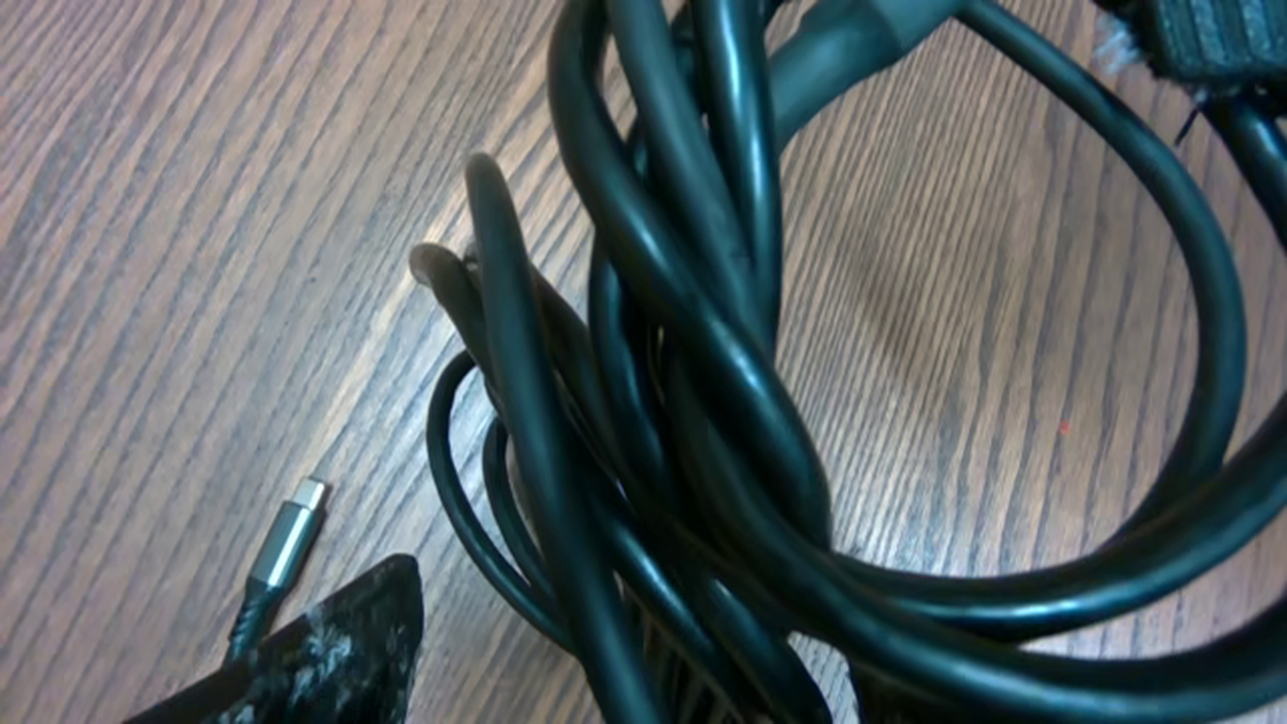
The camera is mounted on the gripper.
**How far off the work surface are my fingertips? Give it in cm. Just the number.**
8.3

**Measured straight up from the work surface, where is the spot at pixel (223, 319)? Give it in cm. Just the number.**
0.0

